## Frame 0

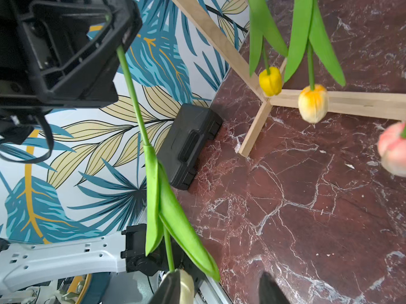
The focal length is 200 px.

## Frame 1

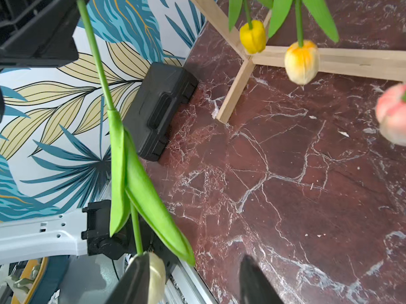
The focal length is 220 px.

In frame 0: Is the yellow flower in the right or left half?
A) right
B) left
A
